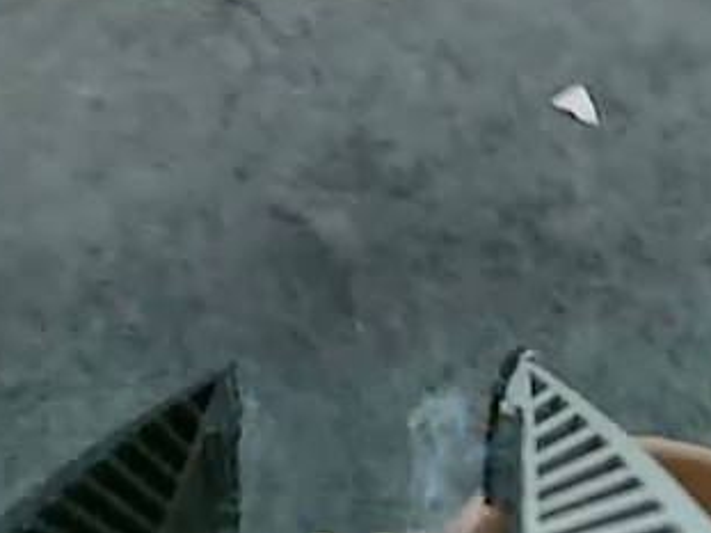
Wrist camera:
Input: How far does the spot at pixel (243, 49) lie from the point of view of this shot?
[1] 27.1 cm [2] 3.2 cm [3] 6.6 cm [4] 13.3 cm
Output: [1] 27.1 cm
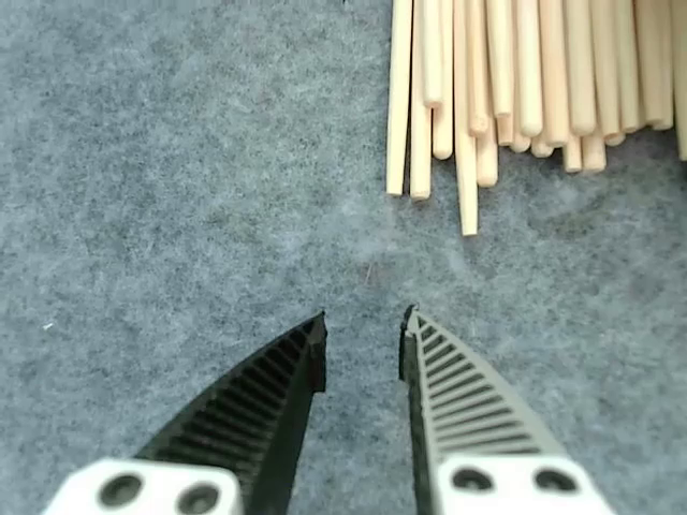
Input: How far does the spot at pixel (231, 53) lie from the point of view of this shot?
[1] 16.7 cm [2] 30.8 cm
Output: [1] 16.7 cm
